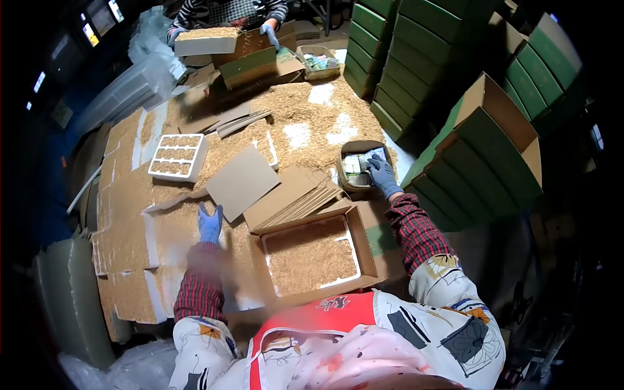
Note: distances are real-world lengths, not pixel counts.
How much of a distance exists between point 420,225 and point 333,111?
2.102ft

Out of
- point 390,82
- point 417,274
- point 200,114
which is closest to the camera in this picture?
point 417,274

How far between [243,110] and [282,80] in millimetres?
261

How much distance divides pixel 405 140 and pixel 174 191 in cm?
96.6

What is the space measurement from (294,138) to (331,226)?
0.44 m

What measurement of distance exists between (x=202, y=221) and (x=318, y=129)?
578mm

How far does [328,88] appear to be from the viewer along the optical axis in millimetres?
891

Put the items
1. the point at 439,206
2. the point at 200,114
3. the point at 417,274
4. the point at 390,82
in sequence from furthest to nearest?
the point at 200,114
the point at 390,82
the point at 439,206
the point at 417,274

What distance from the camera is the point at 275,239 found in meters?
0.54

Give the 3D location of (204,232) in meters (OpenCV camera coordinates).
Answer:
(-0.283, 0.102, 0.488)

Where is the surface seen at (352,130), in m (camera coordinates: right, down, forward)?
(0.194, -0.283, 0.823)

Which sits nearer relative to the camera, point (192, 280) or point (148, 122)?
point (192, 280)

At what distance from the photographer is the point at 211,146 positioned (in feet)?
2.34

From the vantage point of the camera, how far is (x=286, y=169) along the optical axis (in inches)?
29.06

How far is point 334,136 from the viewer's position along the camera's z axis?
813 millimetres

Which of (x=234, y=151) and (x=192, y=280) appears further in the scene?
(x=234, y=151)

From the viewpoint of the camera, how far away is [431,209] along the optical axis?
0.56m

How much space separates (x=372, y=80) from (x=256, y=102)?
0.51 meters

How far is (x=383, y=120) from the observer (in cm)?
78.4

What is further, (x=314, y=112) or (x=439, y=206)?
(x=314, y=112)

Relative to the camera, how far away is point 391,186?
1.690 feet

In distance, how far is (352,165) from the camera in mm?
700

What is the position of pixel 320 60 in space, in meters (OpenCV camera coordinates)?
(0.071, -0.738, 0.907)
